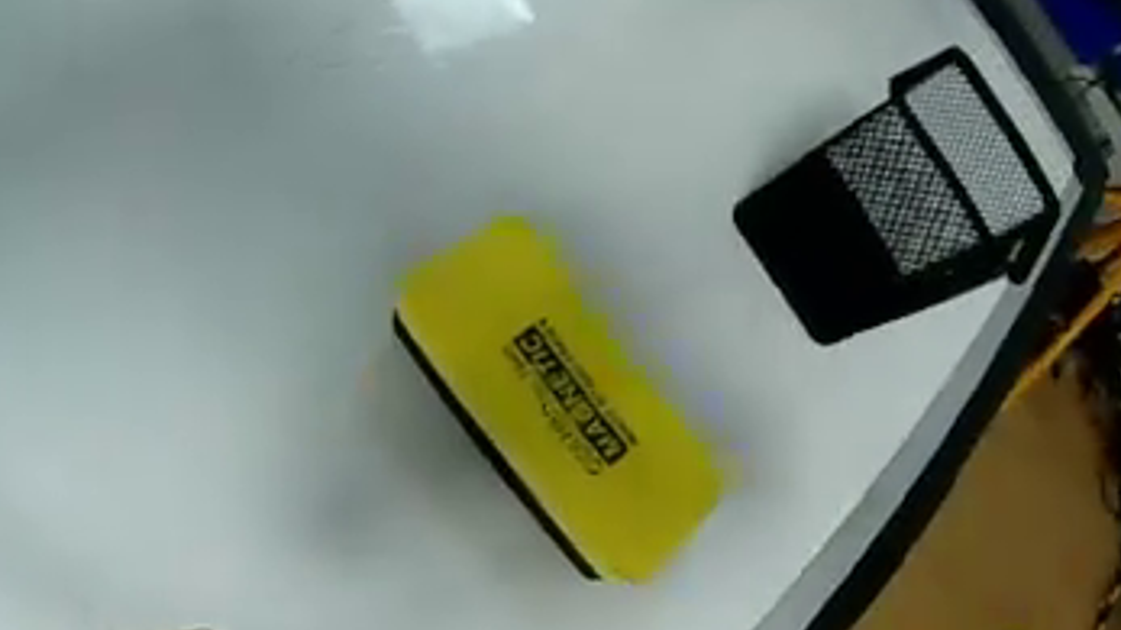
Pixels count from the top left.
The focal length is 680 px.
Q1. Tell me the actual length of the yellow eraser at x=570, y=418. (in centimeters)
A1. 11.1

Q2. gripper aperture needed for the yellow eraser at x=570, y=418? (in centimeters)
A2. 5.0

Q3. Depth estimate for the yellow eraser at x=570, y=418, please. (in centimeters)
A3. 19.3

